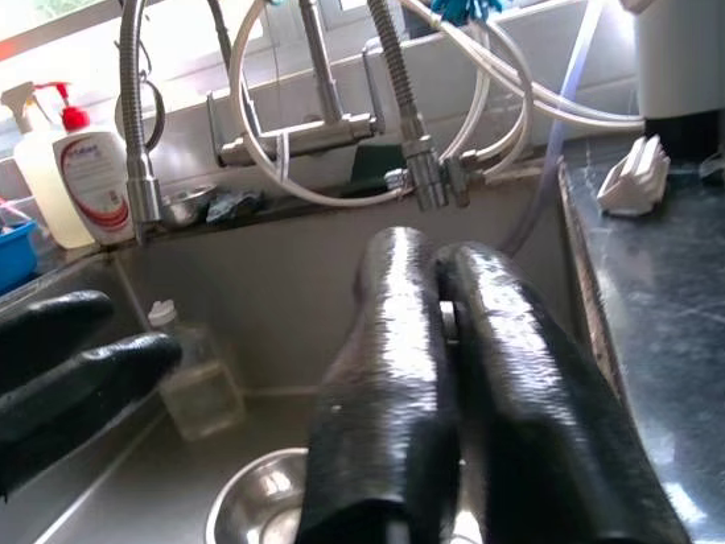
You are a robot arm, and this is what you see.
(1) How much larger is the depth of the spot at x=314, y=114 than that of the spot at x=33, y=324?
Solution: ~371 mm
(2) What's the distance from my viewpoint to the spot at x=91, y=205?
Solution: ~640 mm
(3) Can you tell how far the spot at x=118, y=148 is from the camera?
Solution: ~624 mm
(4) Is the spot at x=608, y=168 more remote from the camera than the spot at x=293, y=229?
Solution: no
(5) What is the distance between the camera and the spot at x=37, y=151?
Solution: ~663 mm
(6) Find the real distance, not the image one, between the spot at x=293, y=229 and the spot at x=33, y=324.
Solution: ~376 mm
